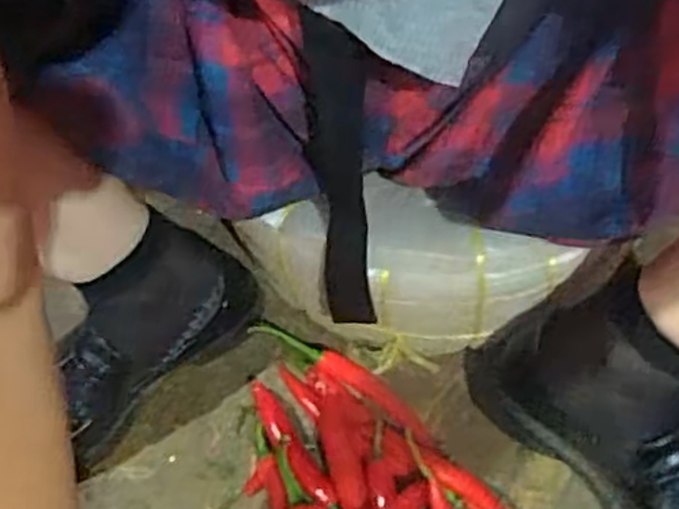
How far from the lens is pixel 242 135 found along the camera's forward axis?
42.9 centimetres

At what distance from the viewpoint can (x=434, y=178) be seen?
520 mm

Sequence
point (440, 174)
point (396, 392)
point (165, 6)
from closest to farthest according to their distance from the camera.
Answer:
1. point (165, 6)
2. point (440, 174)
3. point (396, 392)

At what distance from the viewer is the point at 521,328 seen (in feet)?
1.833

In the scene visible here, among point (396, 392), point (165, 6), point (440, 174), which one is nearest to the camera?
point (165, 6)

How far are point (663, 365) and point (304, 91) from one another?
27.2 centimetres

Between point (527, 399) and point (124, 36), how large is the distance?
0.335 meters

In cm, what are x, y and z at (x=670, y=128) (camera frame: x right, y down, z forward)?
(14.8, -5.5, 39.0)

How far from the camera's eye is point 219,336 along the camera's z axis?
2.060 feet

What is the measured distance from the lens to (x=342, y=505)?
0.552 meters

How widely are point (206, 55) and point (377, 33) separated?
8.2 cm

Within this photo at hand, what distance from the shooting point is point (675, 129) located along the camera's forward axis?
1.272 feet

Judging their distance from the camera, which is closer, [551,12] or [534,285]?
[551,12]

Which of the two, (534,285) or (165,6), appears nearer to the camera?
(165,6)

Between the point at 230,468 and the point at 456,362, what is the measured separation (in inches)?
7.34

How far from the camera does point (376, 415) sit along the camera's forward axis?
1.924 ft

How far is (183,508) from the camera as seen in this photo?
0.564m

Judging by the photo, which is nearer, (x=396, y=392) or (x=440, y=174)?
(x=440, y=174)

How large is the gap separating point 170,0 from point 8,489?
9.16 inches

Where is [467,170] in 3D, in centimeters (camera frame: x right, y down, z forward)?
(7.3, -4.7, 49.1)

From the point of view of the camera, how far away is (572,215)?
1.475 ft

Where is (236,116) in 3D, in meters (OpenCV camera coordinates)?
(-0.054, -0.069, 0.422)

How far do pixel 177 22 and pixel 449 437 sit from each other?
351 millimetres
